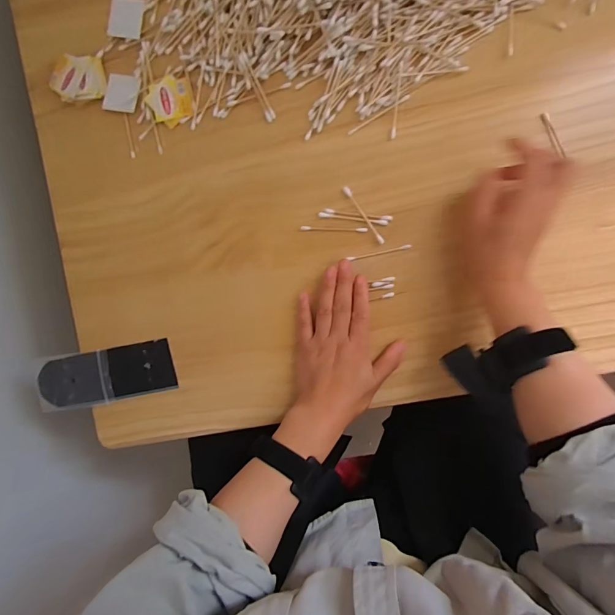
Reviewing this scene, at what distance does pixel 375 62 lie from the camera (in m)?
0.388

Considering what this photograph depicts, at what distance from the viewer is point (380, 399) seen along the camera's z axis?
1.390ft

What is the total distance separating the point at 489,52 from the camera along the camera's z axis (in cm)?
38.1

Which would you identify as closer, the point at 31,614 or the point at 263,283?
the point at 263,283

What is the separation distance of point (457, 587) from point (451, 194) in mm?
337

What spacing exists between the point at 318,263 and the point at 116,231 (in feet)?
0.754

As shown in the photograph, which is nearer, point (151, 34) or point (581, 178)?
point (581, 178)

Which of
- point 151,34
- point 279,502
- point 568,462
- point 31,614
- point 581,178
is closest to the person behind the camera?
point 568,462

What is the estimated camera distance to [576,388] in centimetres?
30.0

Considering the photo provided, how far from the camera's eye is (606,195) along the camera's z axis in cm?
36.9

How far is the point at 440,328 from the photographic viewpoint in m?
0.415

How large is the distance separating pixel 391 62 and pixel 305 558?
0.480m

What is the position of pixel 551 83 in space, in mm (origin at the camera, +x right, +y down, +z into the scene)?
(240, -221, 376)

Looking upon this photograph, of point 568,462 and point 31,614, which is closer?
point 568,462

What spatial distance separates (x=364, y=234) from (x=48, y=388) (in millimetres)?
413

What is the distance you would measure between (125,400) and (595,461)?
44.7cm

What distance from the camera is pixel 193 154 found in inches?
16.84

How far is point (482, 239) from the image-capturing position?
13.30 inches

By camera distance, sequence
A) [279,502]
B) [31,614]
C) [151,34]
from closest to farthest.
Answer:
[279,502], [151,34], [31,614]

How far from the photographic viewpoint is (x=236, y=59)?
0.407 meters

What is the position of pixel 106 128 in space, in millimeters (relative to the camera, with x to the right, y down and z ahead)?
(-229, -203, 435)

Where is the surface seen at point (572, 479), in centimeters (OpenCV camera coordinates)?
(17.8, 11.6, 25.6)

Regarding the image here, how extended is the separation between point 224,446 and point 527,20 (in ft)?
1.839
